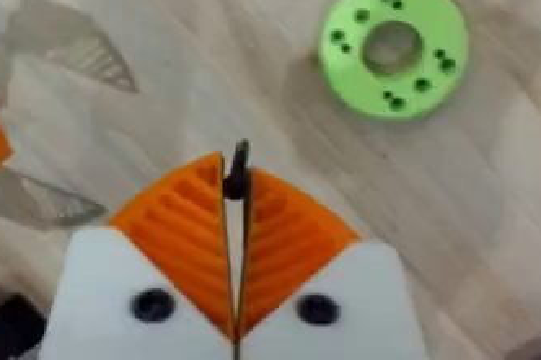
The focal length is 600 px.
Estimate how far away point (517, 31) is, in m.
0.374
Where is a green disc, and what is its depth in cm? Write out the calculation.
Location: (396, 95)
Opposite edges: (320, 47), (466, 47)
Size in the image = 466 − 320 = 146 px
Actual size ≈ 8.8 cm
Distance = focal length × actual size / size in the image = 600 × 8.8 / 146 = 36.2 cm
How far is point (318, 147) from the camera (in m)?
0.421
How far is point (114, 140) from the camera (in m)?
0.451
